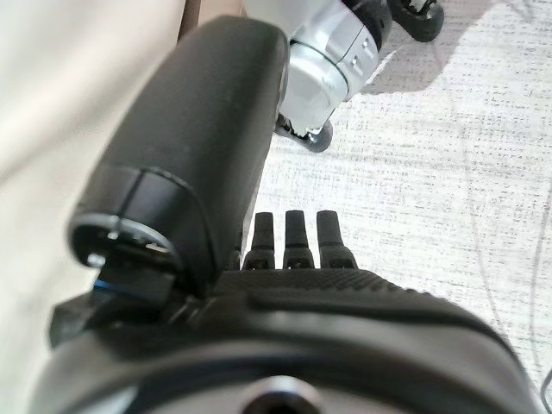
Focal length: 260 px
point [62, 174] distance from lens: 29.4 cm
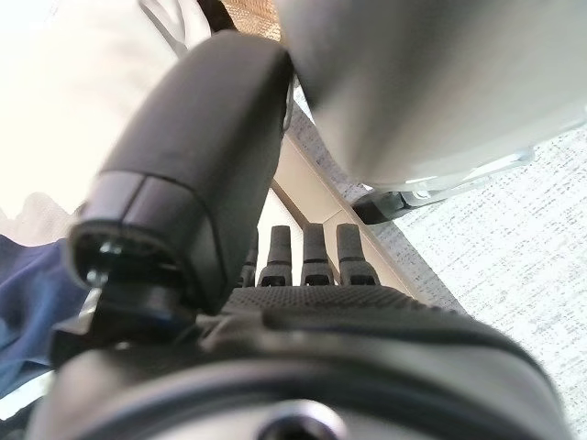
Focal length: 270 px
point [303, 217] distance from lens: 40.8 cm
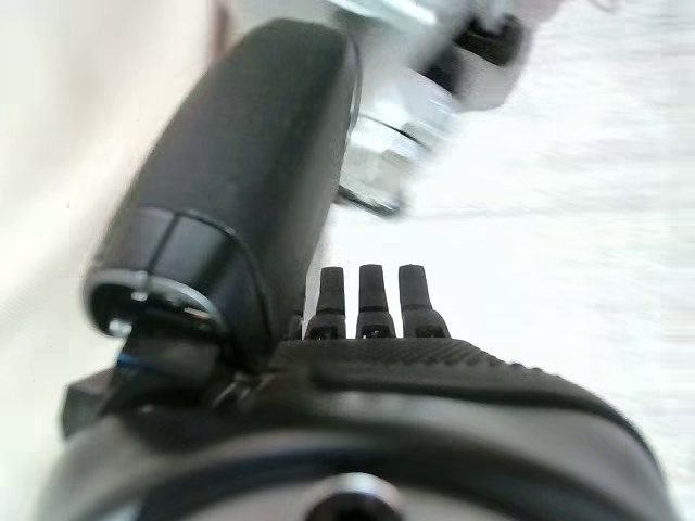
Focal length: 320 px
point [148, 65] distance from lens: 31.5 cm
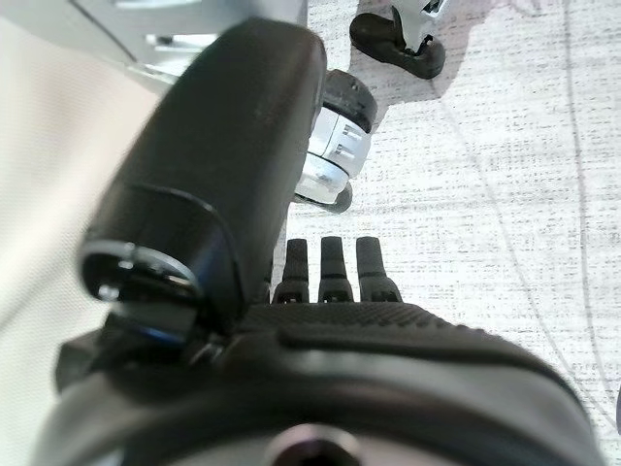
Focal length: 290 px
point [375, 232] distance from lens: 58.7 cm
